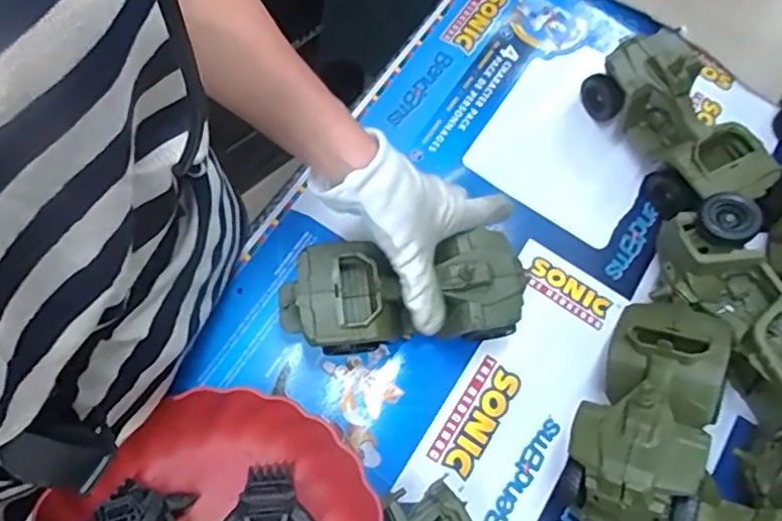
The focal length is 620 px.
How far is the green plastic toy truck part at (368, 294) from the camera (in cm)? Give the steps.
Edge pixels: (277, 301), (528, 279)
True size ~ 19.8 cm
Size in the image = sqrt((528 - 277)**2 + (301 - 279)**2) = 252 px
Depth = focal length * true size / size in the image = 620 * 19.8 / 252 = 48.7 cm
